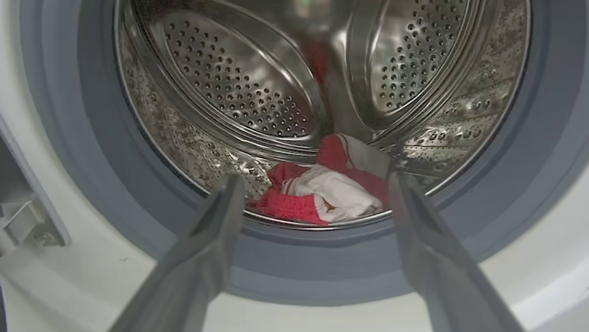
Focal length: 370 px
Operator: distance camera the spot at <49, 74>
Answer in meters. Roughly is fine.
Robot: About 0.21 m
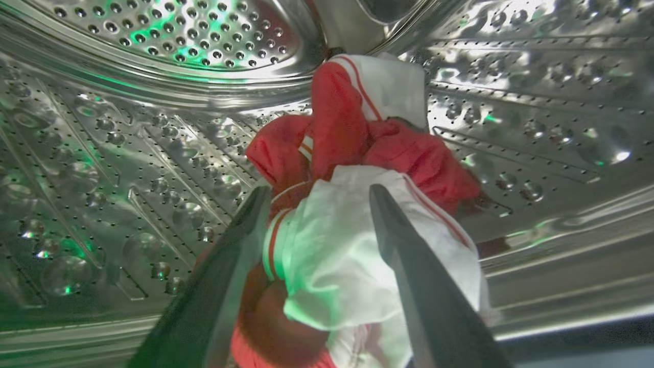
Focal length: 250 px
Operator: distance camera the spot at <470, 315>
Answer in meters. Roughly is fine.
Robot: About 0.06 m
